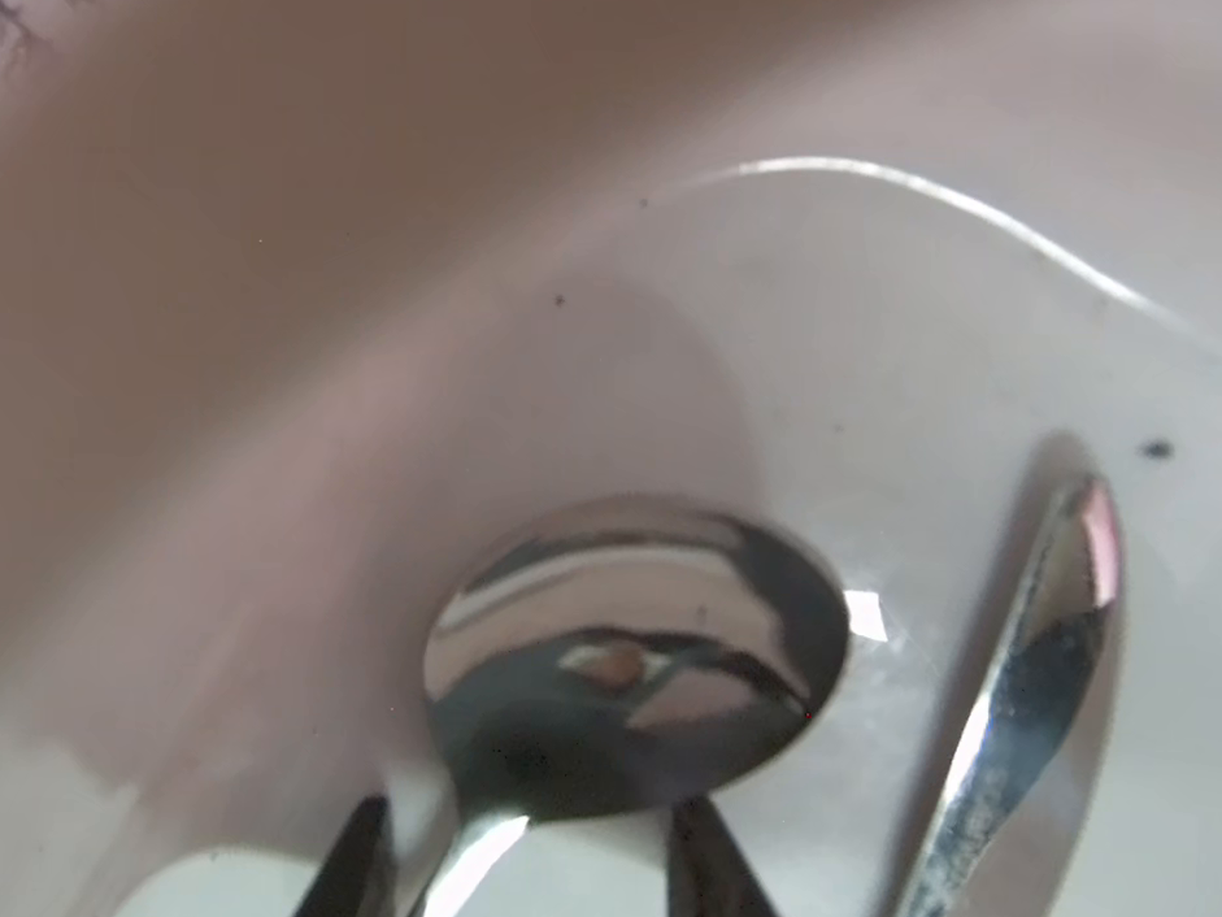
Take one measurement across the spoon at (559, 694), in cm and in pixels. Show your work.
Real size ~ 2.9 cm
Edges: (481, 570), (633, 812)
Size in the image = sqrt((633 - 481)**2 + (812 - 570)**2) = 286 px
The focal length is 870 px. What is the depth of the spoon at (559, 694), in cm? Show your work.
Depth = focal length * real size / size in the image = 870 * 2.9 / 286 = 8.8 cm
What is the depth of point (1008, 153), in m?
0.073
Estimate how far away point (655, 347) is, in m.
0.078
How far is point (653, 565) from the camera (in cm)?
8.1
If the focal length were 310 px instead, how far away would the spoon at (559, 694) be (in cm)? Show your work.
Depth = focal length * real size / size in the image = 310 * 2.9 / 286 = 3.1 cm
